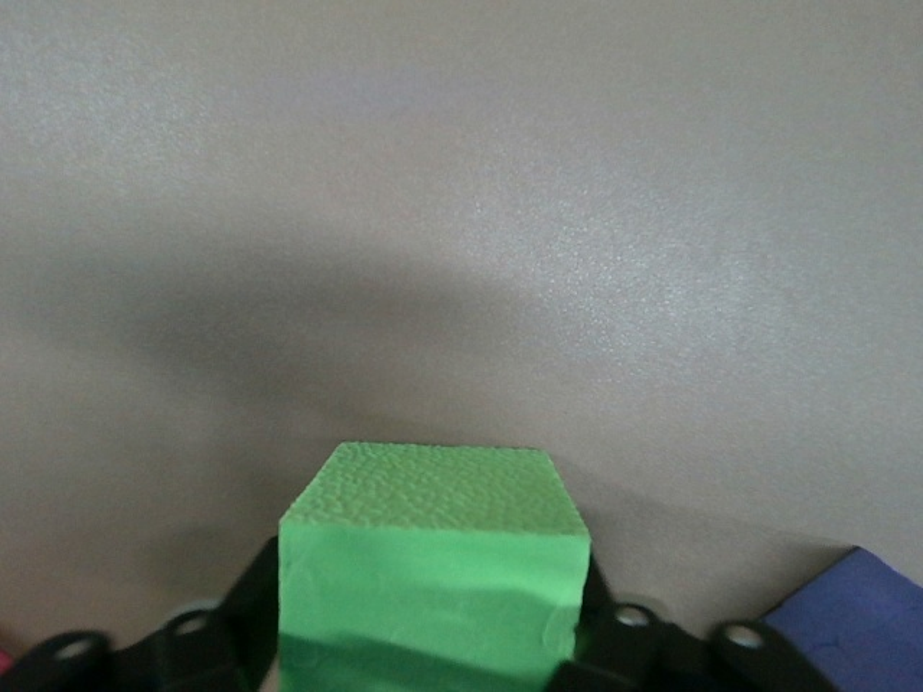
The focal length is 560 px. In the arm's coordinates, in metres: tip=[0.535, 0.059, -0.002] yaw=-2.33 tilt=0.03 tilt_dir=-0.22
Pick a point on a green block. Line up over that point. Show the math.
Green block: pixel (434, 578)
Where the gripper would land: (428, 551)
Offset right in the image: about 0.006 m
Offset up in the image: about 0.022 m (measured parallel to the ground, though from here the point appears below the landing spot)
Image right, in the arm's axes = (cos(yaw), sin(yaw)) = (cos(-2.33), sin(-2.33)) = (-0.688, -0.725)
Image up, in the arm's axes = (-sin(yaw), cos(yaw)) = (0.725, -0.688)
Move = offset right * image right + offset up * image up = 0.006 * (-0.688, -0.725) + 0.022 * (0.725, -0.688) = (0.012, -0.019) m
New position = tip + move = (0.535, 0.059) + (0.012, -0.019) = (0.547, 0.040) m
Distance to move = sqrt(0.012^2 + (-0.019)^2) = 0.022 m
Lined up already (within 0.02 m)? 0.022 >= 0.02, so no
